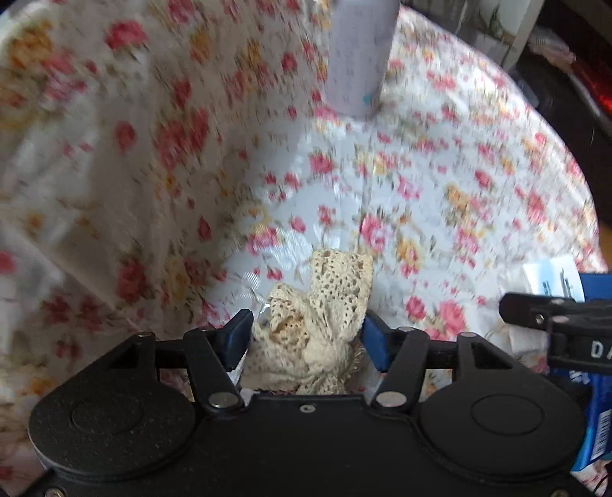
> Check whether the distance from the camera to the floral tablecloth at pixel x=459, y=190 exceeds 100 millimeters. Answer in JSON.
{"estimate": true}
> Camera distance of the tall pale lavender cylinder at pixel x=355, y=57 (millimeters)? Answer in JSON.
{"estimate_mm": 228}
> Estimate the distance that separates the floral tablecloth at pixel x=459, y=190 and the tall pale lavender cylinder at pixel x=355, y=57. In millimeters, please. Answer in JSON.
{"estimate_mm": 166}
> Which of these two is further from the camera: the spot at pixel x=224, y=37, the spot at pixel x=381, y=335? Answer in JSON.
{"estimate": "spot at pixel x=224, y=37"}
